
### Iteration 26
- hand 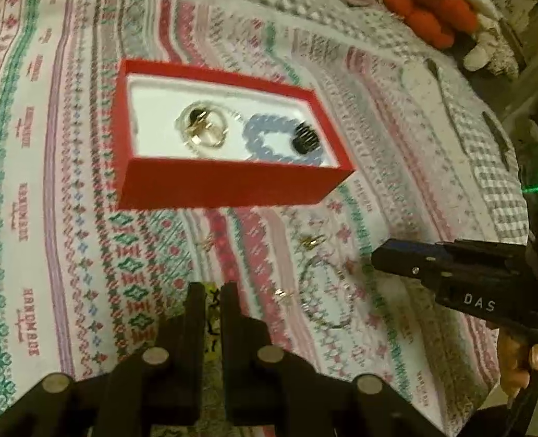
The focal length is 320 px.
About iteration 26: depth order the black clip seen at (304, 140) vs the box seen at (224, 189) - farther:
The black clip

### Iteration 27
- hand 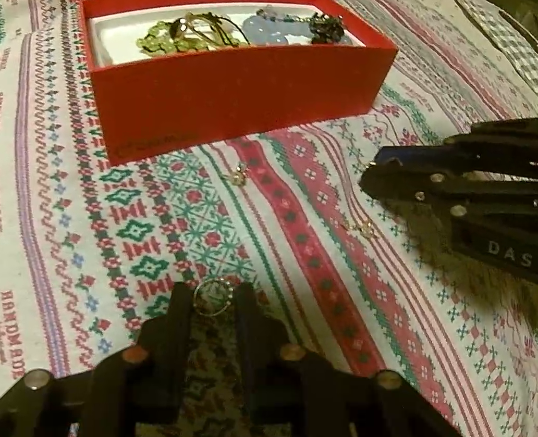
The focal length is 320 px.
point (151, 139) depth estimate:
0.144 metres
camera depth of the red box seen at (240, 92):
0.147 metres
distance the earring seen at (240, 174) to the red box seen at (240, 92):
0.040 metres

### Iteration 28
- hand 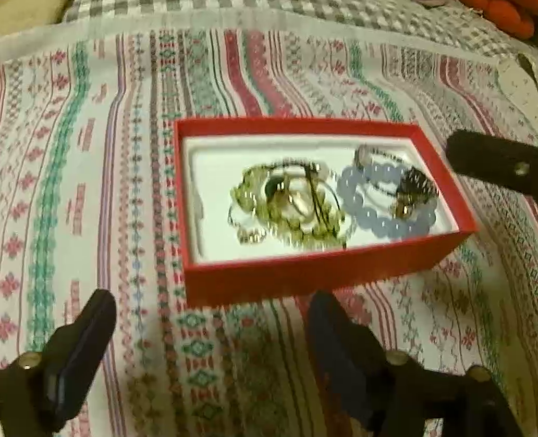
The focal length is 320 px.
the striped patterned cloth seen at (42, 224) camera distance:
0.171 metres

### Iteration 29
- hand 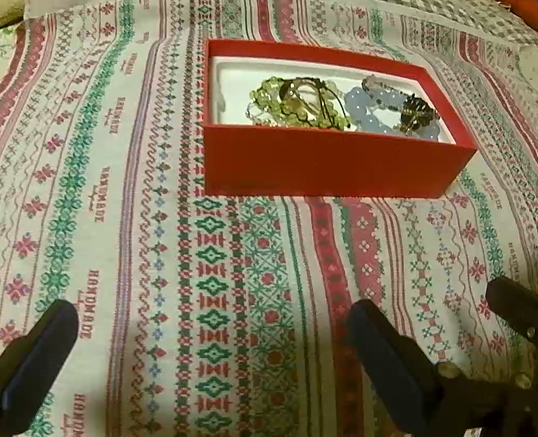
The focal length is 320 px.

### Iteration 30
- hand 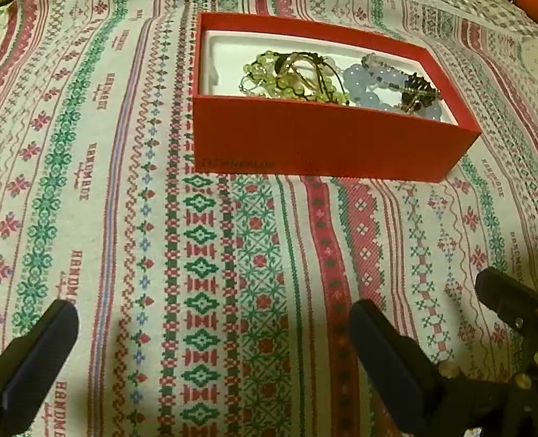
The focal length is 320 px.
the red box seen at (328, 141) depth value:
0.168 metres
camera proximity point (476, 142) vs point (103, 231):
Point (103, 231)
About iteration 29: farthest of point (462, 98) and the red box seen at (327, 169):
Point (462, 98)
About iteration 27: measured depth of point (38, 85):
0.157 metres
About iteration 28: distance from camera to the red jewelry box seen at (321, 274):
0.162 metres
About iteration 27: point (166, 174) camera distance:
0.149 metres
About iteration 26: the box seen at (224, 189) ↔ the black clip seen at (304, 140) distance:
0.082 metres
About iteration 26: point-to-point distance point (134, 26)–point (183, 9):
0.068 metres
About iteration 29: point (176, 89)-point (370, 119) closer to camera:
Point (370, 119)
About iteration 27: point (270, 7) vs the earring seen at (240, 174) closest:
The earring seen at (240, 174)
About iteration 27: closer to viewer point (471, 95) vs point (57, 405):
Point (57, 405)
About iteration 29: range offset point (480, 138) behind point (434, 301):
0.087 metres
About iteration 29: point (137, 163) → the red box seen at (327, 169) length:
0.118 metres
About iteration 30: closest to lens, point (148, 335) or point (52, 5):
Point (148, 335)
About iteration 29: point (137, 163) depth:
0.191 metres
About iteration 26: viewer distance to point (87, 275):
0.165 metres
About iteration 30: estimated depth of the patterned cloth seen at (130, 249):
0.151 metres
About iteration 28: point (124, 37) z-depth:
0.259 metres
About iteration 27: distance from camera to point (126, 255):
0.122 metres
